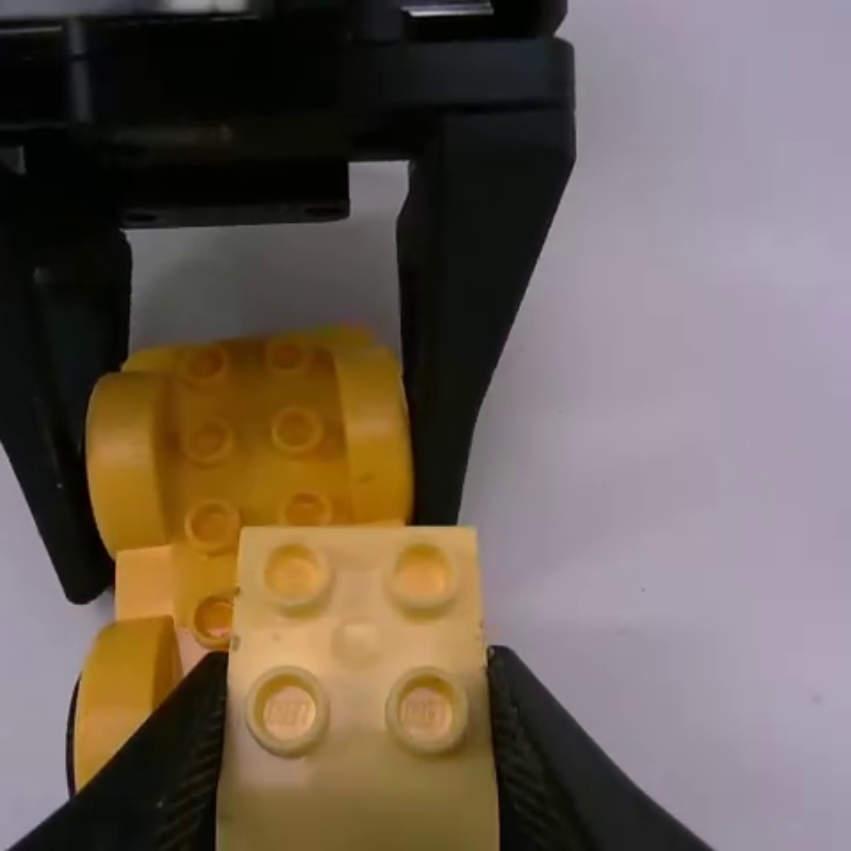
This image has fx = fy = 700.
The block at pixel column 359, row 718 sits 1.3 centimeters from the gripper's fingertips.
